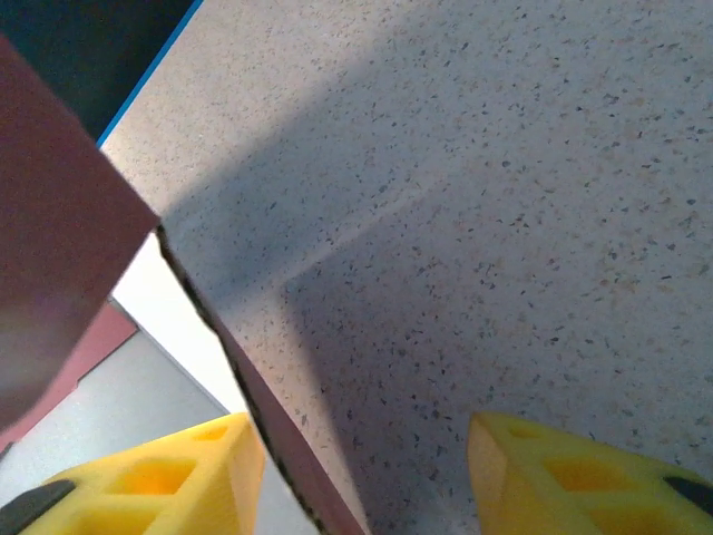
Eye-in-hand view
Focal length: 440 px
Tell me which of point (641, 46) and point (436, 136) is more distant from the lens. point (436, 136)
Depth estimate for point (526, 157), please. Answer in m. Looks like 0.177 m.
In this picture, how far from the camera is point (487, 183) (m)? The depth is 0.184 m.
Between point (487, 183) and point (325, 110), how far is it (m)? Around 0.137 m, point to point.
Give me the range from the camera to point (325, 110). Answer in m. Estimated at 0.278 m.
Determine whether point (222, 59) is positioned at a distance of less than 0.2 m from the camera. no
